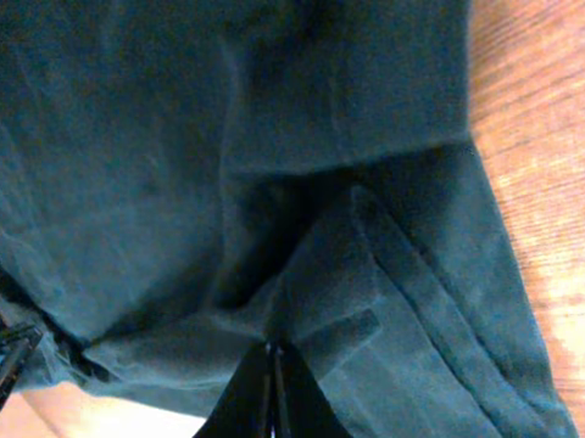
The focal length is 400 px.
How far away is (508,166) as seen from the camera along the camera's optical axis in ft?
0.279

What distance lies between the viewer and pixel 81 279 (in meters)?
0.249

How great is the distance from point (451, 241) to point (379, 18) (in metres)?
0.053

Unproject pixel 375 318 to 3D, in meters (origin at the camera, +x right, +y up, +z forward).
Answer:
(0.025, -0.029, 0.118)

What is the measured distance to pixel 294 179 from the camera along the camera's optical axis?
113 millimetres

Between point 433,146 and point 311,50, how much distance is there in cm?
3.5

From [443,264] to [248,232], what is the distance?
60 millimetres

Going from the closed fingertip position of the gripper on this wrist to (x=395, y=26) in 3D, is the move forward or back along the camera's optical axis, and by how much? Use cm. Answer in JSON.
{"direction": "back", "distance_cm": 1.7}

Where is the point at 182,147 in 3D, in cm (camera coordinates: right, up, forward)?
(-3.9, 2.5, 13.8)

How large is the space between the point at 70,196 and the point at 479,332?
19.4 cm

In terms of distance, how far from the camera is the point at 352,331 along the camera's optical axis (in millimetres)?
121

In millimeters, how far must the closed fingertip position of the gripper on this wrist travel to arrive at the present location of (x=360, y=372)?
54

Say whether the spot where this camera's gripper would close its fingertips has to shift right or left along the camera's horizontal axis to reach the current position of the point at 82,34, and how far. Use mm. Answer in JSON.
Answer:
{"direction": "left", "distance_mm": 69}

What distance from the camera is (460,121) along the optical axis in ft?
0.267

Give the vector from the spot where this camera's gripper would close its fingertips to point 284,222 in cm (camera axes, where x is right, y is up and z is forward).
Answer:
(0.3, 3.4, 3.0)

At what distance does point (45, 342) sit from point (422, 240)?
0.410 m

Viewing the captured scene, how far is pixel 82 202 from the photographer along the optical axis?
0.641 ft

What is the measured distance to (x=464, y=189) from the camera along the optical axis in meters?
0.091

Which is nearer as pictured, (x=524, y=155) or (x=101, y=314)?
(x=524, y=155)

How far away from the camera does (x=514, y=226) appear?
91 millimetres

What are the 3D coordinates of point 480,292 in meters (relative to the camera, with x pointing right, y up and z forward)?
(0.047, -0.018, 0.101)

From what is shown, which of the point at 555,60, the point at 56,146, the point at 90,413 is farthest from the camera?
the point at 90,413

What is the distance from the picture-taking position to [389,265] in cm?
10.9

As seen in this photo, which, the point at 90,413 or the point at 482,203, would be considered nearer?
the point at 482,203

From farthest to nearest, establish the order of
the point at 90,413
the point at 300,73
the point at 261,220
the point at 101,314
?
1. the point at 90,413
2. the point at 101,314
3. the point at 261,220
4. the point at 300,73

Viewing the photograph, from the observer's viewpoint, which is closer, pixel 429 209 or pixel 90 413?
pixel 429 209
